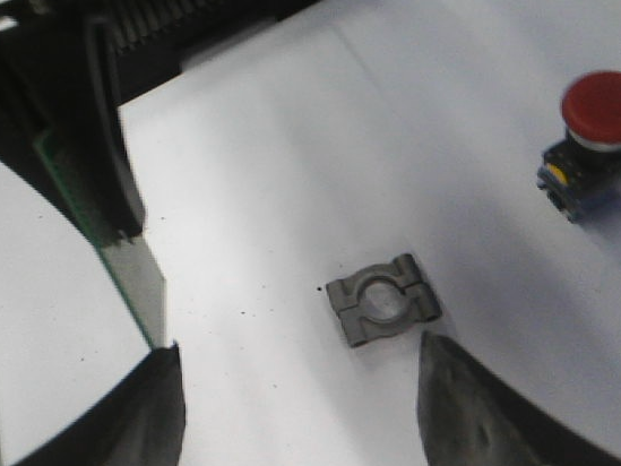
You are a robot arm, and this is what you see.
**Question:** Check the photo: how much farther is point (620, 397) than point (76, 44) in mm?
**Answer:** Close to 129 mm.

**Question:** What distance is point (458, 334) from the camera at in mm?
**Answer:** Roughly 300 mm.

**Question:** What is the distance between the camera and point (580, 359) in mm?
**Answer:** 284 mm.

